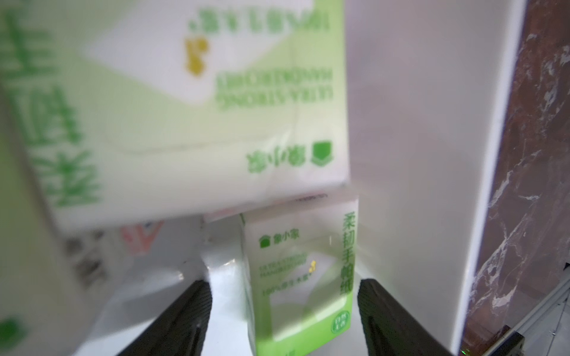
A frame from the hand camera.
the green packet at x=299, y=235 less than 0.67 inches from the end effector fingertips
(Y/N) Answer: N
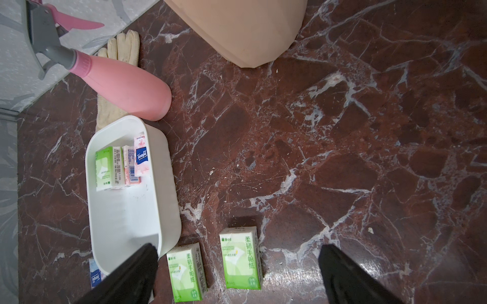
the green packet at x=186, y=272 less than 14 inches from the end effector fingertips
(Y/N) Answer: Y
